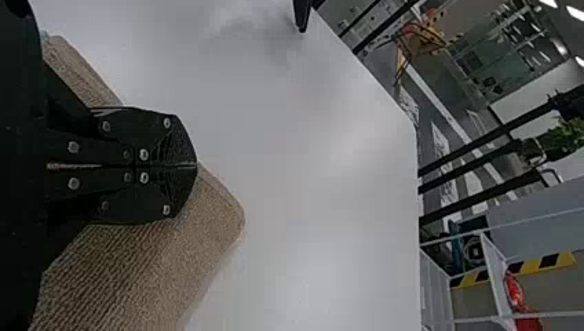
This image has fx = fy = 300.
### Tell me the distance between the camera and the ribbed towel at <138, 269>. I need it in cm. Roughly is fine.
19 cm.

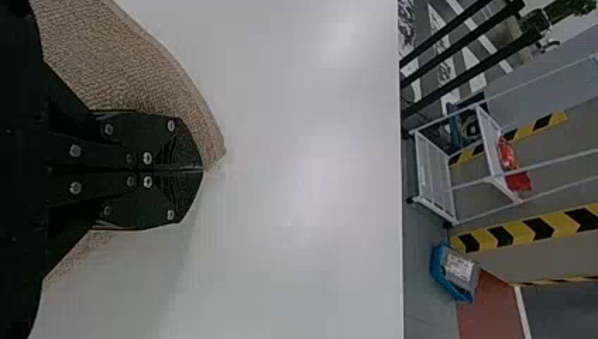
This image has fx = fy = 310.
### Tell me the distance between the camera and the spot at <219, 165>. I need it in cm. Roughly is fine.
23 cm.

